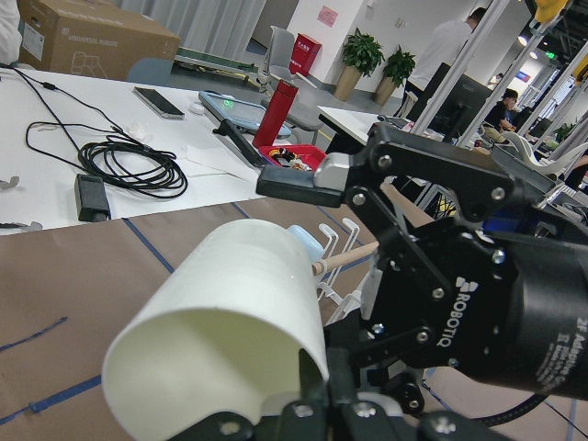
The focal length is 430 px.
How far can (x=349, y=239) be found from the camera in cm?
65.0

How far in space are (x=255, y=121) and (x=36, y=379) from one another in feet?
3.78

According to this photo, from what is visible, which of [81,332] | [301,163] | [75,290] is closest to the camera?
[81,332]

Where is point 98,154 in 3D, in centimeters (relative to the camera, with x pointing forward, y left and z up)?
(91.1, 42.2, 14.4)

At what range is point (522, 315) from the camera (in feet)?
0.56

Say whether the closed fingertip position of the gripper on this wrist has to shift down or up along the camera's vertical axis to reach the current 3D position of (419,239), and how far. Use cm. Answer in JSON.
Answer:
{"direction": "up", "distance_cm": 5.0}

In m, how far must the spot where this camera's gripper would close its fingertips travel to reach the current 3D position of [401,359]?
0.07

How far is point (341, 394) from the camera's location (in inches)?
4.93

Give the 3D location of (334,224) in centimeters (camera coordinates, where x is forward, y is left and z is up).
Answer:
(99.4, -9.0, -0.5)

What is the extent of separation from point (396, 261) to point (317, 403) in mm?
81

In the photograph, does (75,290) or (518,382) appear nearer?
(518,382)

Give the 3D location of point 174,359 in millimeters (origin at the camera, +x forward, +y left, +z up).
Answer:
(181, 52, -58)

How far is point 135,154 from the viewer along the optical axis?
98.0 cm

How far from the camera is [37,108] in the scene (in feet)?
3.15

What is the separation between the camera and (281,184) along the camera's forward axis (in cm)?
17.7

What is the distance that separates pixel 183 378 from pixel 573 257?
0.582 ft

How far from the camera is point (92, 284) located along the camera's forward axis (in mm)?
538

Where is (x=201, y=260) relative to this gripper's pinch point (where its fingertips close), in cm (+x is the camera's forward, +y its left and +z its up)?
(1.0, 5.0, 4.2)

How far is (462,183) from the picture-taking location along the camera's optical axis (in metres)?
0.17

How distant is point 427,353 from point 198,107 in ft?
4.23

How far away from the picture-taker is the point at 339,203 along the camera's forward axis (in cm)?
18.0

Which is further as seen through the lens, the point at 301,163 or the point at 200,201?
the point at 301,163

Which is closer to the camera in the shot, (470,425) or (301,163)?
(470,425)

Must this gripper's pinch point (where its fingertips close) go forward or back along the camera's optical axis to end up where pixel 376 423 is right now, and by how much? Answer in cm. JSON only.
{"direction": "back", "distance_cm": 5.2}

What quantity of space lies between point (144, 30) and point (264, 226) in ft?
10.04

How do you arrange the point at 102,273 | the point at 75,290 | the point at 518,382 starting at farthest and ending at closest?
the point at 102,273, the point at 75,290, the point at 518,382

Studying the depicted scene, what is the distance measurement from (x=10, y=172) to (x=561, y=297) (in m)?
0.85
